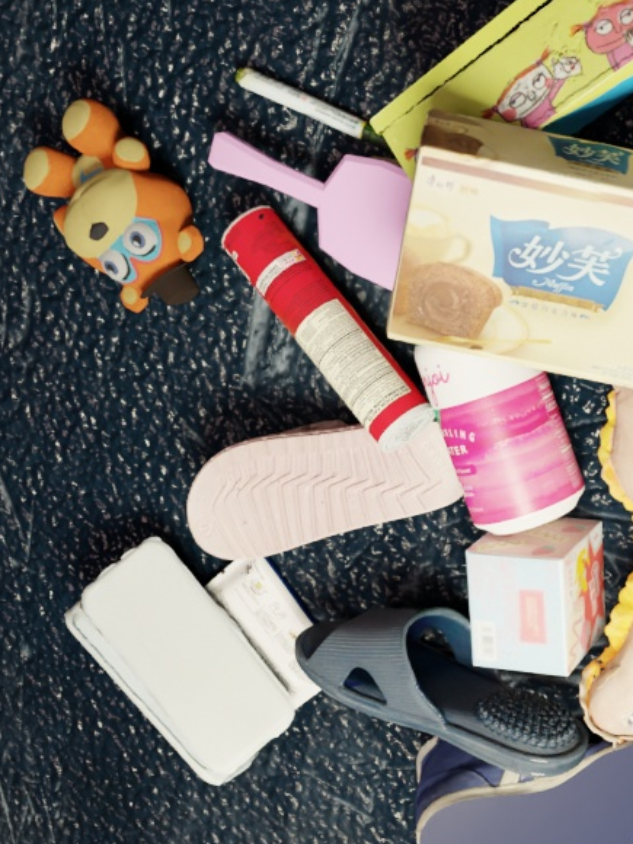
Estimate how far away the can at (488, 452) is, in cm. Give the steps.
Edge pixels: (448, 347), (515, 533)
Real span parallel to the image plane ≈ 14.7 cm
Apparent span = √((515 − 448)² + (533 − 347)²) = 198 px
Focal length ≈ 1340 px
Depth = focal length × real span ÷ apparent span = 1340 × 14.7 ÷ 198 = 99.5 cm
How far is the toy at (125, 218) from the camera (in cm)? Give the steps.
Edge pixels: (63, 133), (197, 290)
Real span parallel to the image plane ≈ 16.8 cm
Apparent span = √((197 − 63)² + (290 − 133)²) = 206 px
Depth = focal length × real span ÷ apparent span = 1340 × 16.8 ÷ 206 = 109.3 cm
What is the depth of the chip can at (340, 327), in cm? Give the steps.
Edge pixels: (238, 217), (412, 435)
Real span parallel to the image plane ≈ 21.6 cm
Apparent span = √((412 − 238)² + (435 − 217)²) = 279 px
Depth = focal length × real span ÷ apparent span = 1340 × 21.6 ÷ 279 = 103.7 cm
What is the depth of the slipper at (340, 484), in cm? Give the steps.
Edge pixels: (187, 520), (448, 449)
Real span parallel to the image plane ≈ 21.9 cm
Apparent span = √((448 − 187)² + (520 − 449)²) = 270 px
Depth = focal length × real span ÷ apparent span = 1340 × 21.9 ÷ 270 = 108.7 cm
